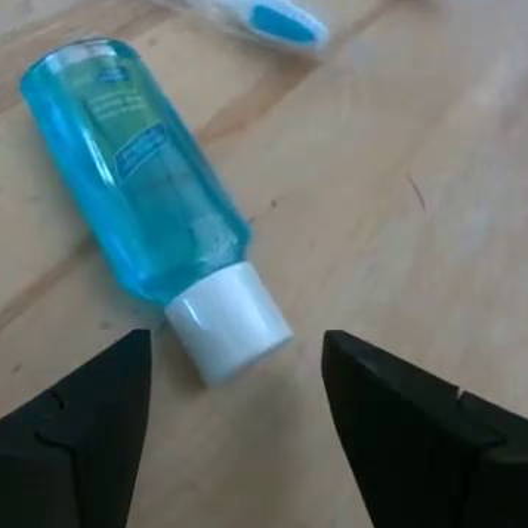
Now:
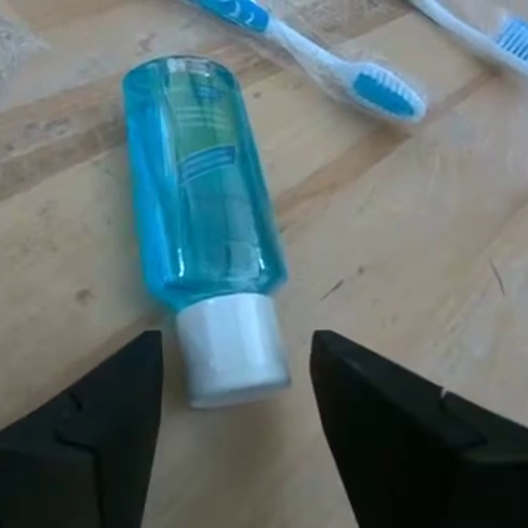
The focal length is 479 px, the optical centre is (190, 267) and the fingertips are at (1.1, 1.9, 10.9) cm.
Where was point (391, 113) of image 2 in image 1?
[293, 42]
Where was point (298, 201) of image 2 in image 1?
[203, 143]
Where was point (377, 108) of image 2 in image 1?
[279, 39]
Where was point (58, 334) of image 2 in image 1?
out of view
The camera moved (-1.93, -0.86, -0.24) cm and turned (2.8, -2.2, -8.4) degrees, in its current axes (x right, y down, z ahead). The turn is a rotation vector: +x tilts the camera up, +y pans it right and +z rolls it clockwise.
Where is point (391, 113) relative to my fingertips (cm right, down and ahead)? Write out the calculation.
In image 1: (293, 42)
Lens distortion: small
Without the rotation = (293, 42) rotated by (-2.8, 2.2, 8.4) degrees = (340, 86)
Parallax in x = 340 - 391 = -51 px
Pixels from centre = 340 - 190 = 150 px
Depth = (focal length × move right - pixels from centre × move ahead) / parallax = (479 × (-1.93) - 150 × (-0.24)) / (-51) = (-924.47 - (-36)) / (-51) = -888.47 / (-51) = 17.4 cm
Right of the camera = (x - centre x) × depth / focal length = (391 - 190) × 17.4 / 479 = 7.3 cm
Down from the camera = (y - centre y) × depth / focal length = (113 - 267) × 17.4 / 479 = -5.6 cm
From the fingertips = (right, down, depth) - fingertips = (7.3, -5.6, 17.4) - (1.1, 1.9, 10.9) = (6.2, -7.5, 6.5) cm
Is that point where the fingertips would close? no
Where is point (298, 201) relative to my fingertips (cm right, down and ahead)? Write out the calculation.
In image 1: (203, 143)
Lens distortion: small
Without the rotation = (203, 143) rotated by (-2.8, 2.2, 8.4) degrees = (237, 172)
Parallax in x = 237 - 298 = -61 px
Pixels from centre = 237 - 190 = 47 px
Depth = (focal length × move right - pixels from centre × move ahead) / parallax = (479 × (-1.93) - 47 × (-0.24)) / (-61) = (-924.47 - (-11.28)) / (-61) = -913.19 / (-61) = 15.0 cm
Right of the camera = (x - centre x) × depth / focal length = (298 - 190) × 15.0 / 479 = 3.4 cm
Down from the camera = (y - centre y) × depth / focal length = (201 - 267) × 15.0 / 479 = -2.1 cm
From the fingertips = (right, down, depth) - fingertips = (3.4, -2.1, 15.0) - (1.1, 1.9, 10.9) = (2.3, -4.0, 4.1) cm
Is that point where the fingertips would close? no
